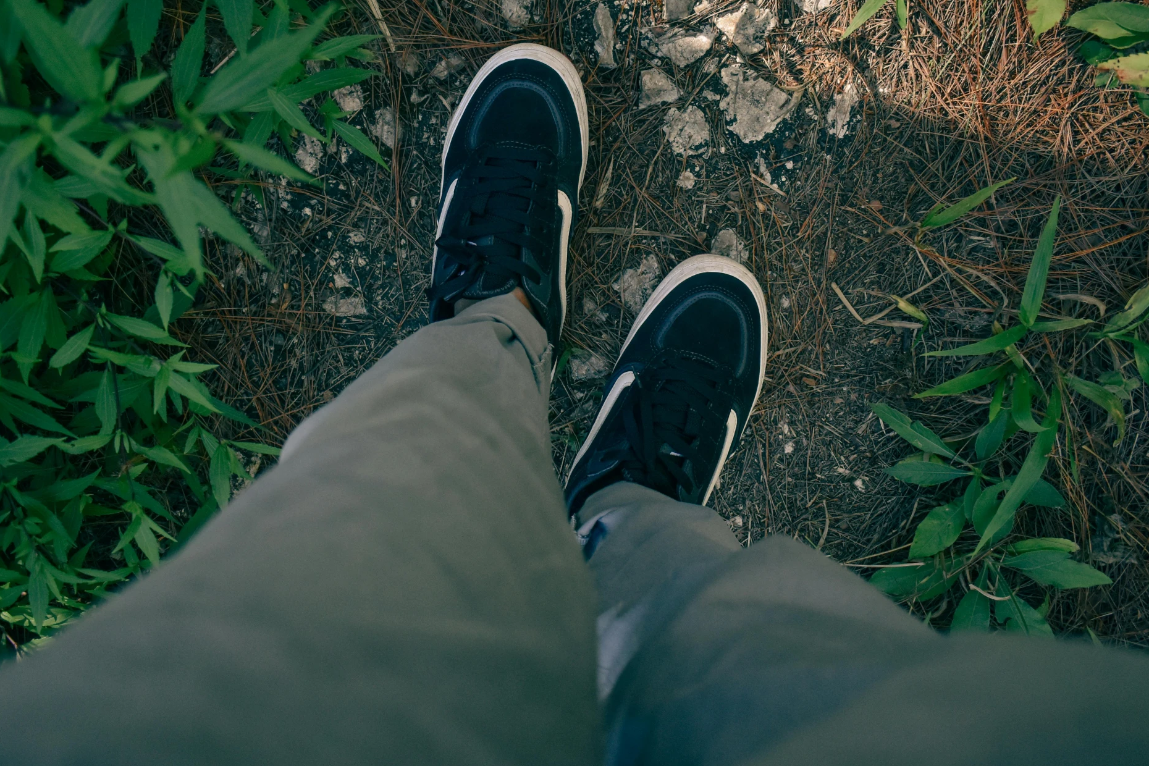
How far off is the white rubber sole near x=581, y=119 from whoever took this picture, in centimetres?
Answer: approximately 59.0 cm
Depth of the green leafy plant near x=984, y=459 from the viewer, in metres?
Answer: approximately 0.558 m
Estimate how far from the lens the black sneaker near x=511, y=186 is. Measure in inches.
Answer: approximately 23.6 in
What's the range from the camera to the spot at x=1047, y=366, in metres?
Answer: approximately 0.568 m
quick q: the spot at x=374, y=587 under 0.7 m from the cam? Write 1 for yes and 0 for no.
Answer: 1
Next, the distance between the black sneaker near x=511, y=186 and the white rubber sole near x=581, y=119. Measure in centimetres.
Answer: approximately 7.6 cm
